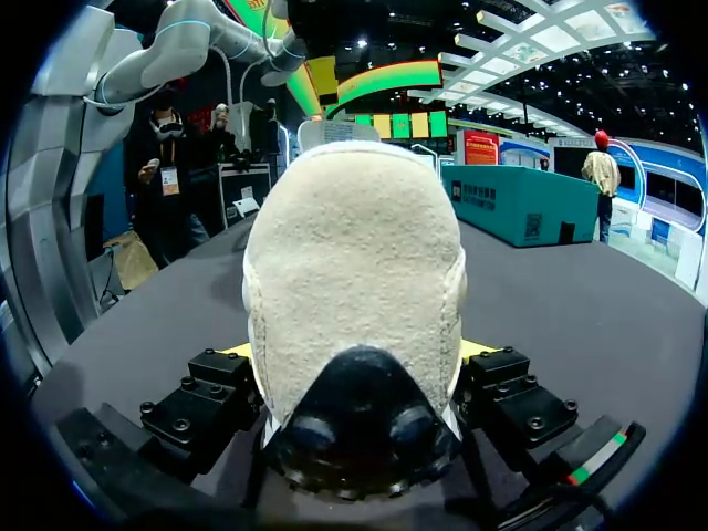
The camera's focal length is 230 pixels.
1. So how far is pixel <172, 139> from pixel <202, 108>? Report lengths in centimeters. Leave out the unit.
368.6
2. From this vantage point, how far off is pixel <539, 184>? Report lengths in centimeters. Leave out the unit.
30.3
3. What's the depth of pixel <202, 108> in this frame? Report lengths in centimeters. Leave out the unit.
307.0
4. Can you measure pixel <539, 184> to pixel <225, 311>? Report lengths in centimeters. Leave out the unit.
48.8
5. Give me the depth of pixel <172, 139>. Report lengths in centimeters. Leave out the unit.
82.6
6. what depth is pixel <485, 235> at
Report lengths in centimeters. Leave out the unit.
41.8
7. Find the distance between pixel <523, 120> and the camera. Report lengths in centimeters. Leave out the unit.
539.8
